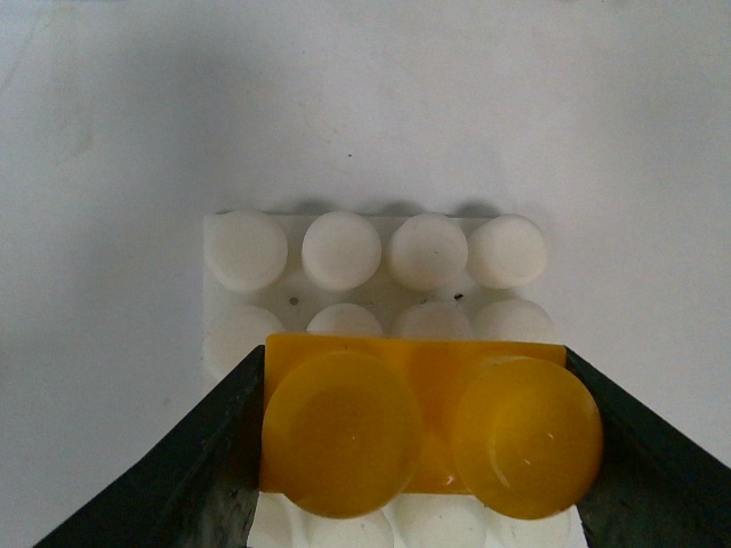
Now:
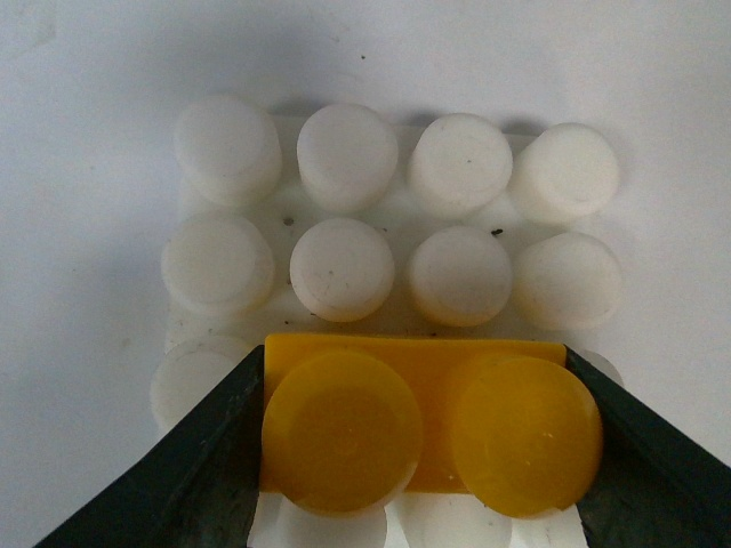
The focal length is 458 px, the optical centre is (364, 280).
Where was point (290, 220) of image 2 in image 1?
[295, 300]
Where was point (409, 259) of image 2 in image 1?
[394, 325]
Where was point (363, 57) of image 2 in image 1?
[350, 155]
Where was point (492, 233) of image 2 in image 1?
[455, 298]
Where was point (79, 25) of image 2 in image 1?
[112, 135]
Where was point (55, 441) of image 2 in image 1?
hidden
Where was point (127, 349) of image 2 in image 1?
[168, 407]
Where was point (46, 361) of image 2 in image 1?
[100, 421]
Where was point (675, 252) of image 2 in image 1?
[592, 304]
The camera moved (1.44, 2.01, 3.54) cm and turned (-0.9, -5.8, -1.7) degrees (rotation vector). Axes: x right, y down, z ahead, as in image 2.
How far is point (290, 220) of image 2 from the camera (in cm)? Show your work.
Same point in image 1: (295, 300)
Lens distortion: small
Without the rotation = (295, 300) rotated by (0.9, 5.8, 1.7) degrees = (341, 291)
Parallax in y = 291 − 220 = 71 px
Pixels from centre = 291 − 280 = 11 px
Depth = (focal length × move down − pixels from centre × move ahead) ÷ parallax = (458 × 2.01 − 11 × 3.54) ÷ 71 = (920.58 − 38.94) ÷ 71 = 881.64 ÷ 71 = 12.4 cm
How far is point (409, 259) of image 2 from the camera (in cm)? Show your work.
Same point in image 1: (394, 325)
Lens distortion: small
Without the rotation = (394, 325) rotated by (0.9, 5.8, 1.7) degrees = (440, 320)
Parallax in y = 320 − 259 = 61 px
Pixels from centre = 320 − 280 = 40 px
Depth = (focal length × move down − pixels from centre × move ahead) ÷ parallax = (458 × 2.01 − 40 × 3.54) ÷ 61 = (920.58 − 141.6) ÷ 61 = 778.98 ÷ 61 = 12.8 cm
